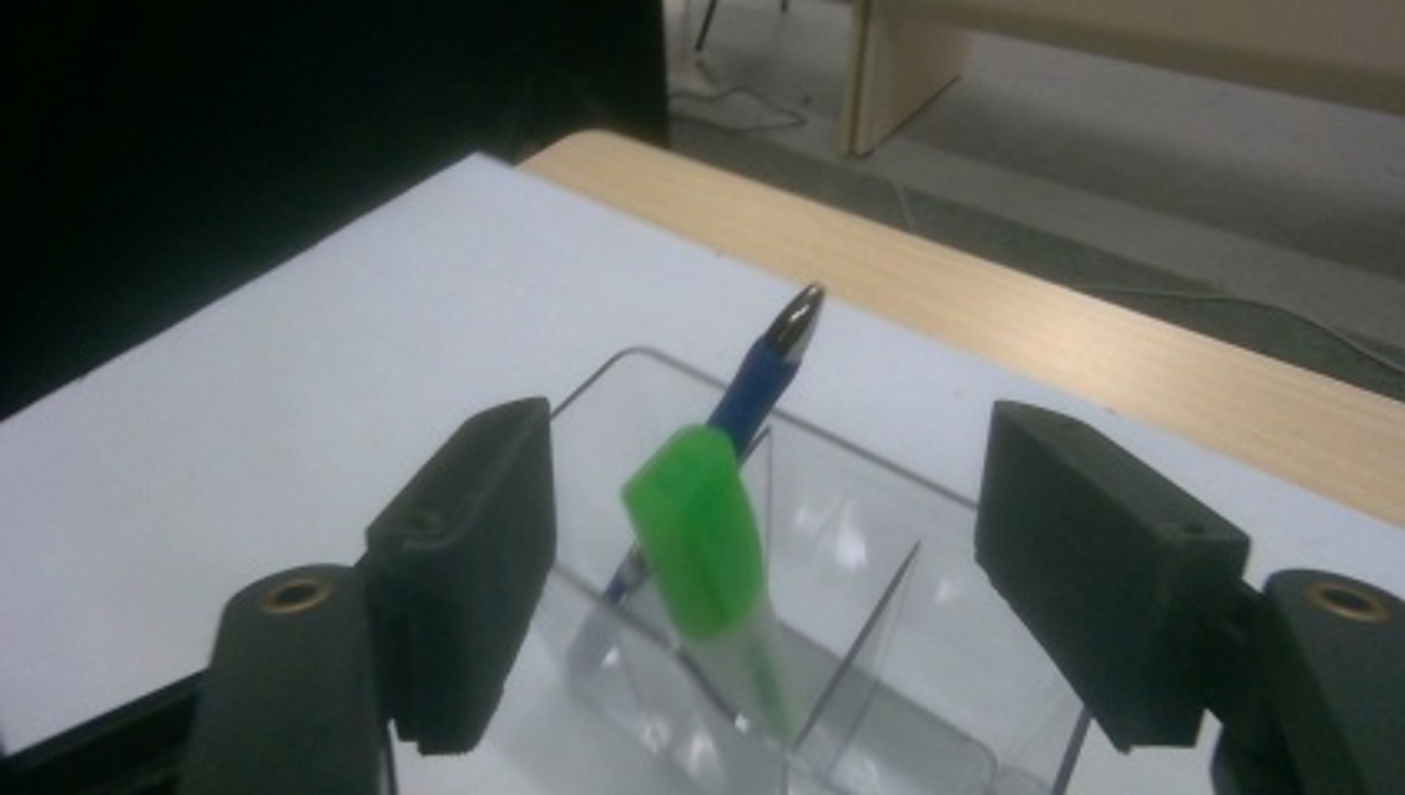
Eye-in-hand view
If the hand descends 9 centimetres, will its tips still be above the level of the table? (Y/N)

Y

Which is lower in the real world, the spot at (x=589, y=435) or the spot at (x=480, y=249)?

the spot at (x=480, y=249)

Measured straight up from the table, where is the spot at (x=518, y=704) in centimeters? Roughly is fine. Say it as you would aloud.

zero centimetres

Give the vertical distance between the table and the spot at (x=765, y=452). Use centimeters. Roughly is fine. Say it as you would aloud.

nine centimetres

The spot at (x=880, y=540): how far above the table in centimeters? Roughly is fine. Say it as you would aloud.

eight centimetres

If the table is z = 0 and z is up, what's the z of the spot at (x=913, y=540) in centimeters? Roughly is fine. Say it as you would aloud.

eight centimetres

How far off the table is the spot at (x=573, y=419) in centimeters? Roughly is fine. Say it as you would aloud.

ten centimetres

